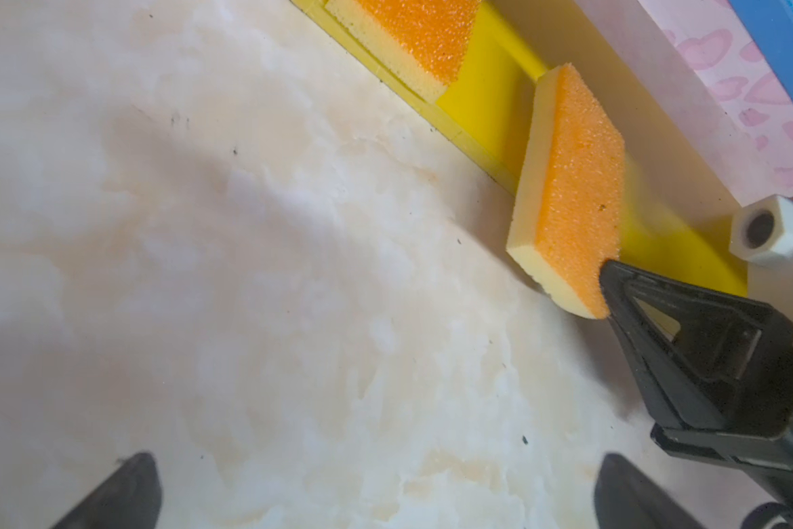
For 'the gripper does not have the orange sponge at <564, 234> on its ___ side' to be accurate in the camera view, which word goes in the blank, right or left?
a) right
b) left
b

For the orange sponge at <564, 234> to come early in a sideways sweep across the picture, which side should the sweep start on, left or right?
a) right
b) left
a

